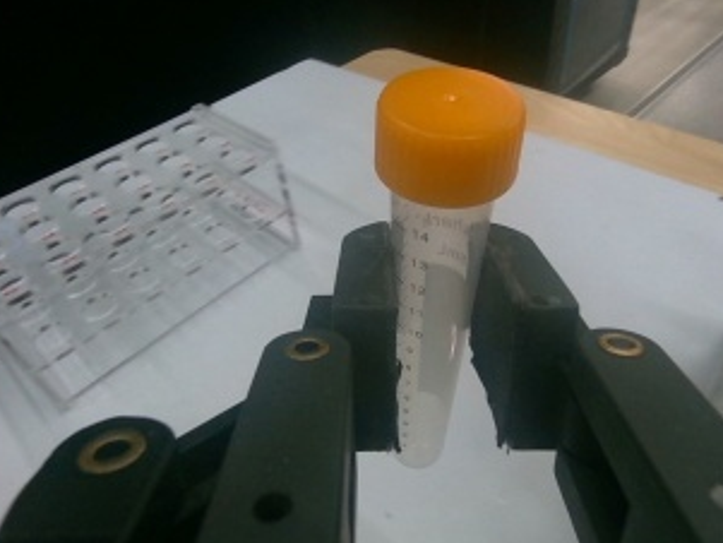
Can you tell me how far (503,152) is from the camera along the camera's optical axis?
0.06 metres

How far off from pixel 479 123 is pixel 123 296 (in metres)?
0.24

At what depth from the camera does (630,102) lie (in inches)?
68.91

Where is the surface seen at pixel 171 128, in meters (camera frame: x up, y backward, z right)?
(0.083, -0.309, -0.109)

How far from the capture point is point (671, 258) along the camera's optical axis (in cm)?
28.5

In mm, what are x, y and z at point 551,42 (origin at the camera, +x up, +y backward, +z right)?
(612, -1358, 507)

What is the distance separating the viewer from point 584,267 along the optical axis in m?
0.29

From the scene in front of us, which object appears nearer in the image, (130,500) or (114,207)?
(130,500)

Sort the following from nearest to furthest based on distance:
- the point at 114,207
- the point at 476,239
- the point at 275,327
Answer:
the point at 476,239
the point at 114,207
the point at 275,327

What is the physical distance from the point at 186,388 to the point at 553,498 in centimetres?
17.7

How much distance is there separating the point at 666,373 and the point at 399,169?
0.04 meters

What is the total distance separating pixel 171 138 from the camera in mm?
301

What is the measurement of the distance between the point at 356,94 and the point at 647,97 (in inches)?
67.12

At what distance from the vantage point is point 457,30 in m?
1.41

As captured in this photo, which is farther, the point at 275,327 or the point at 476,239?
the point at 275,327

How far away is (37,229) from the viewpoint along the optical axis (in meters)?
0.25

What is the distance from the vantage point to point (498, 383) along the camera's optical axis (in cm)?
8.2
